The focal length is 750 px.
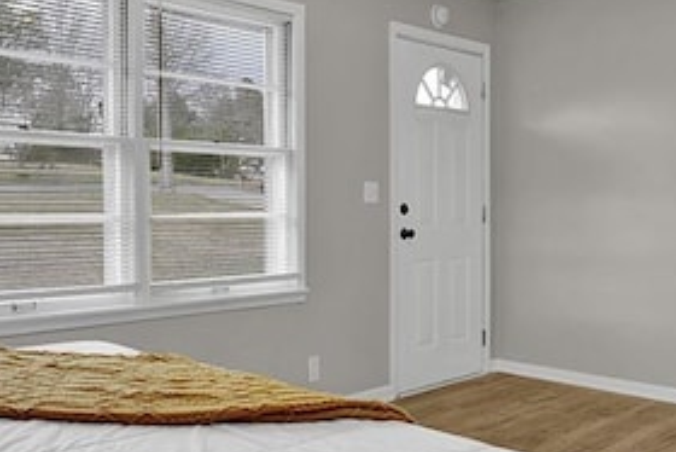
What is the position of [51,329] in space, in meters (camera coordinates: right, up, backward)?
(-1.13, -0.41, -2.78)

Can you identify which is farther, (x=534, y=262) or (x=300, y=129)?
(x=534, y=262)

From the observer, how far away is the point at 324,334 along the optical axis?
3.96m

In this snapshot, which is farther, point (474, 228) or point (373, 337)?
point (474, 228)

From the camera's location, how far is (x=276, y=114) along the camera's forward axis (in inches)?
149

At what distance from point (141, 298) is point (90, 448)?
6.34ft

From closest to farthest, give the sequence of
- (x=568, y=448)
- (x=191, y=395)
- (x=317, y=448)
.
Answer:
(x=317, y=448) < (x=191, y=395) < (x=568, y=448)

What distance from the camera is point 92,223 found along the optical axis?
3.01 meters

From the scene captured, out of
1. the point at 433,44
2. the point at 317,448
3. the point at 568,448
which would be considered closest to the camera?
the point at 317,448

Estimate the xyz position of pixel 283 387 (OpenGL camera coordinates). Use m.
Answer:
(-0.13, -0.36, -1.68)

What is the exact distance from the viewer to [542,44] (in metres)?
5.11

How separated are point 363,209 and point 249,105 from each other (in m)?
0.93

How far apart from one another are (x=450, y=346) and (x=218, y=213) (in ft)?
6.70

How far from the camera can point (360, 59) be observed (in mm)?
4175

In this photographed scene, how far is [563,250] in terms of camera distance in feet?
16.5

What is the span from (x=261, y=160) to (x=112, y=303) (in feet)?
3.59

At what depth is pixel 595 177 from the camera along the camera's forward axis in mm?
4917

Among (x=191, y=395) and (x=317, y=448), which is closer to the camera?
(x=317, y=448)

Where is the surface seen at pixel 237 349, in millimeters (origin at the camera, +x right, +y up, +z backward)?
(-483, -579, -3485)

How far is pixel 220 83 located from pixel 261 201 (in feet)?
2.05

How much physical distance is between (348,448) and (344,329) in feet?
9.09

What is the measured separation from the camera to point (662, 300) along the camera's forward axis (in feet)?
15.4

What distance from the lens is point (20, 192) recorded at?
2741 mm
